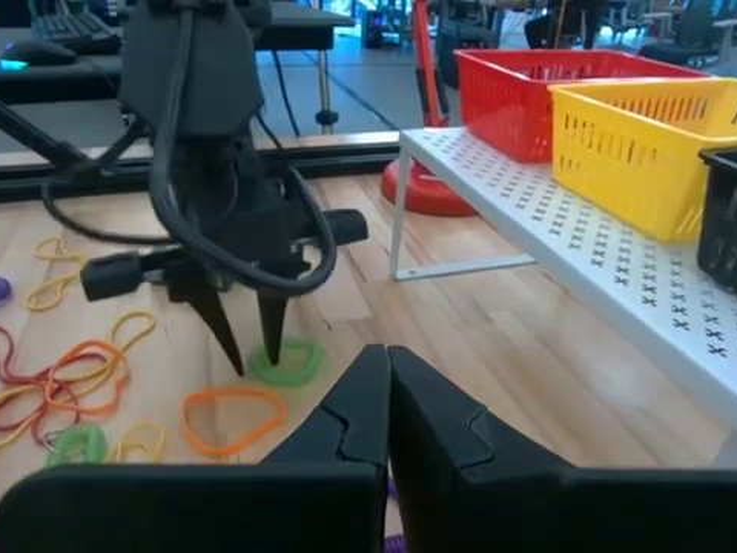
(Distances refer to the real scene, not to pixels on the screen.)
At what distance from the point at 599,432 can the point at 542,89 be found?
22.2cm

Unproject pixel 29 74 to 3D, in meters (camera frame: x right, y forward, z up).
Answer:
(-0.602, 0.852, 0.359)

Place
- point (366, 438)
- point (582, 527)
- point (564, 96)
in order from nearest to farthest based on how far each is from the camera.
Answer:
point (582, 527), point (366, 438), point (564, 96)

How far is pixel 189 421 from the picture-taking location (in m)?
0.313

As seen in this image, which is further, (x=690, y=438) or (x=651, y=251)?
(x=690, y=438)

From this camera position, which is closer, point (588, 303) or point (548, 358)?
point (588, 303)

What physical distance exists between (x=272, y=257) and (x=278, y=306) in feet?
0.233

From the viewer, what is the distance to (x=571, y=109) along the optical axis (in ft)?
0.946

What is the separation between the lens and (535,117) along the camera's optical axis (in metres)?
0.323

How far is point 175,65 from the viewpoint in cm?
21.7

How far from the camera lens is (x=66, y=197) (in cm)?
58.1

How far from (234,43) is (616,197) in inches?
8.43

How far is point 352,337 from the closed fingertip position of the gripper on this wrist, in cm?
28.8

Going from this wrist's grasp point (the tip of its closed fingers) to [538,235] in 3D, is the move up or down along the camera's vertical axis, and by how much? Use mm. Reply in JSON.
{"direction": "up", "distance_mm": 40}

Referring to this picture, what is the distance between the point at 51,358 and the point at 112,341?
0.043m

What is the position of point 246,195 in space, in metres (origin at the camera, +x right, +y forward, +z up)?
(-0.067, 0.269, 0.044)

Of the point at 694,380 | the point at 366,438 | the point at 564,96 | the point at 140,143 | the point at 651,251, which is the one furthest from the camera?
the point at 140,143

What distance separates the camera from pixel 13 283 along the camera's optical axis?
428 mm

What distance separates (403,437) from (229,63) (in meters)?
0.203

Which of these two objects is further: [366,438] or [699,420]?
[699,420]

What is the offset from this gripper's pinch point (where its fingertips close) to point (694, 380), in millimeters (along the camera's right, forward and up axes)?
(111, 72, -18)

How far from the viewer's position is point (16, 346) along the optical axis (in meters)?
0.360

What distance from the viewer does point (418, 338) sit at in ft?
1.315

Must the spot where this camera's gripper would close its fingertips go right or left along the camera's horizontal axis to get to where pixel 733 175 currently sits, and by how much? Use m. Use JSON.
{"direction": "right", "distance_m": 0.142}

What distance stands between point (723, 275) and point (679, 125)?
172 millimetres

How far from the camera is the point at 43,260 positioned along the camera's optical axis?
0.463m

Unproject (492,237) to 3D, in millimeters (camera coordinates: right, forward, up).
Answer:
(137, 561, 43)
